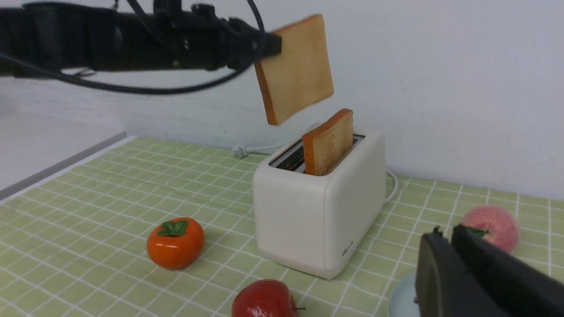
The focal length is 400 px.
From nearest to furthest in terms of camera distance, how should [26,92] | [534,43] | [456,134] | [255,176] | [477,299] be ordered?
[477,299], [255,176], [534,43], [456,134], [26,92]

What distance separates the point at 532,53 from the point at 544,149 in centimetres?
16.7

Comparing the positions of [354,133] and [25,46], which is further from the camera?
[354,133]

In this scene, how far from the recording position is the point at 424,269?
0.098 m

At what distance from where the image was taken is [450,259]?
9.3 centimetres

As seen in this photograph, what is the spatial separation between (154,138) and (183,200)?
45.5cm

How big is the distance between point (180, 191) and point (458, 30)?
624 millimetres

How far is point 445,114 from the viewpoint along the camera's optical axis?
0.746 metres

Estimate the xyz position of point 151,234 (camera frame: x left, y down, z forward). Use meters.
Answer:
(0.216, 0.107, 0.625)

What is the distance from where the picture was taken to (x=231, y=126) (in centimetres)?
103.5

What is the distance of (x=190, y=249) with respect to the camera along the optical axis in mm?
613

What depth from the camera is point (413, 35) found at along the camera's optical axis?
71.4 cm

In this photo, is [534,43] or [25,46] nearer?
[25,46]

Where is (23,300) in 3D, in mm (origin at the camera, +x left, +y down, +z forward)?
(403, 204, 603)

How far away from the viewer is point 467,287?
3.26 inches

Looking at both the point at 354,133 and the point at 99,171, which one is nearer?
the point at 354,133

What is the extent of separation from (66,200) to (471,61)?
86.2 centimetres

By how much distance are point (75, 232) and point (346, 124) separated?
1.821 feet

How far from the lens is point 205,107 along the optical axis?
3.454 feet

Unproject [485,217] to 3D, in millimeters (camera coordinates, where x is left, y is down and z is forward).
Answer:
(-276, 74, 569)

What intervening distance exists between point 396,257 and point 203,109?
2.174 ft

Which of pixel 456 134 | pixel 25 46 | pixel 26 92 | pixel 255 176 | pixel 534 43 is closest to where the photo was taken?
pixel 25 46

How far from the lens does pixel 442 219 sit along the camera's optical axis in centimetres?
68.8
